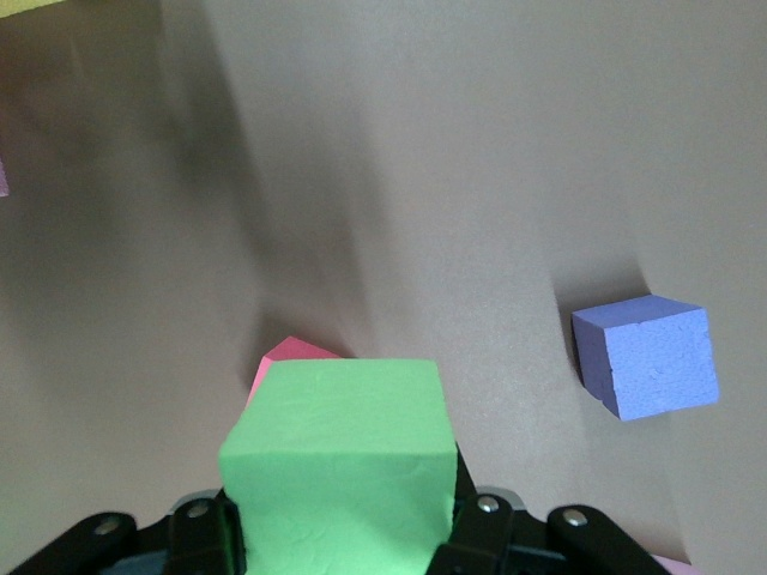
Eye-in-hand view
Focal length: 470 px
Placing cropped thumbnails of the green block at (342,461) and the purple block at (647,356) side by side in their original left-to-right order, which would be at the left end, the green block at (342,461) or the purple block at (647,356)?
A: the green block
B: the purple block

A

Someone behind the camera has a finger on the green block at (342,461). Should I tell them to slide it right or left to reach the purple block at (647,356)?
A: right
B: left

A

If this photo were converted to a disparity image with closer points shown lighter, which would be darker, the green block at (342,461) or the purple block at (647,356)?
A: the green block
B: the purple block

B

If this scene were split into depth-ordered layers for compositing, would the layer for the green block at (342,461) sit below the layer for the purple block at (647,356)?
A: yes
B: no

B

